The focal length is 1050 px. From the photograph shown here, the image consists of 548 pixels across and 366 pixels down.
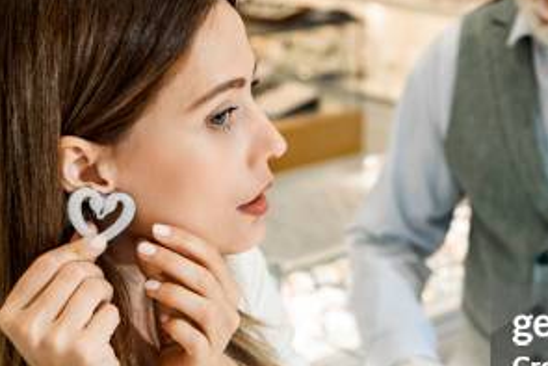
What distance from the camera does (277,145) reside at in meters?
0.93

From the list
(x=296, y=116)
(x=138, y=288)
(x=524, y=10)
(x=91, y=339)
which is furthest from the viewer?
(x=296, y=116)

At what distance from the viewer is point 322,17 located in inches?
201

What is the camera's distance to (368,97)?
627 centimetres

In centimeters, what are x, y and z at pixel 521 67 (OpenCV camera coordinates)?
(39, -18, 165)

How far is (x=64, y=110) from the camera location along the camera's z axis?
0.89 meters

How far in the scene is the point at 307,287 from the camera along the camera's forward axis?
2.22 meters

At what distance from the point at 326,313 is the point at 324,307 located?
0.10 ft

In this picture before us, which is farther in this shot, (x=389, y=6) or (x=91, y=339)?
(x=389, y=6)

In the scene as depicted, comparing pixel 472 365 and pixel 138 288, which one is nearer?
pixel 138 288

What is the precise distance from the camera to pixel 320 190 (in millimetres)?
5120

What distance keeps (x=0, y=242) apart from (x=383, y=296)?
816mm

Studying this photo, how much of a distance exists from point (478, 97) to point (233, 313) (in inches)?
35.2

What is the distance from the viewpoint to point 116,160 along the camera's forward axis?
35.5 inches

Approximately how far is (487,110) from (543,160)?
5.2 inches

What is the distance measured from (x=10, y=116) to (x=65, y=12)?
0.32ft

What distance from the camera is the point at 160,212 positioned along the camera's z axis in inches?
35.9

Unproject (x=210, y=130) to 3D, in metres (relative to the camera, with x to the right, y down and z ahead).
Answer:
(-0.05, -0.04, 0.91)

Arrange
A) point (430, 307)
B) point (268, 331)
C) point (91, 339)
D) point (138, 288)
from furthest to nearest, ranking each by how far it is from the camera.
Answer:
point (430, 307), point (268, 331), point (138, 288), point (91, 339)

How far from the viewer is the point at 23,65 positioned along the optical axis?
2.87 feet

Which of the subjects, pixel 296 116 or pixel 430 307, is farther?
pixel 296 116

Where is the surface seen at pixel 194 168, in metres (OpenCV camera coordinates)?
(-0.07, -0.01, 0.90)

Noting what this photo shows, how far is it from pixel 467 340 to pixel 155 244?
1.04 meters
